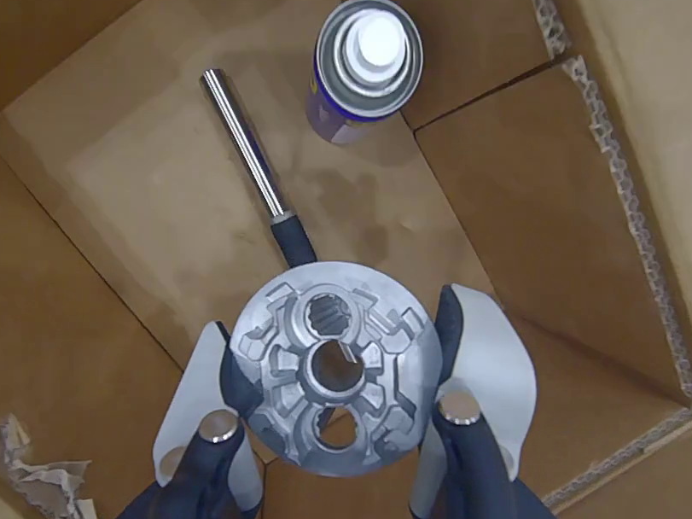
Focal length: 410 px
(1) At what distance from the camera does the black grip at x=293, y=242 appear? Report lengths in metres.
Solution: 0.256 metres.
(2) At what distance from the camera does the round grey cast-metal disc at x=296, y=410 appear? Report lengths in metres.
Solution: 0.111 metres.
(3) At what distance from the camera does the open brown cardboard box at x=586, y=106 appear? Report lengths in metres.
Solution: 0.116 metres.
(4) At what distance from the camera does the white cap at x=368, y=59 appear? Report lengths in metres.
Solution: 0.148 metres.
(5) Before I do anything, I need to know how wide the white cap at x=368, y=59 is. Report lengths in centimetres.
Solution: 2.3 centimetres.
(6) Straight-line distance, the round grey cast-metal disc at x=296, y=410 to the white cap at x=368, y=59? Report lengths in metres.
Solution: 0.126 metres.
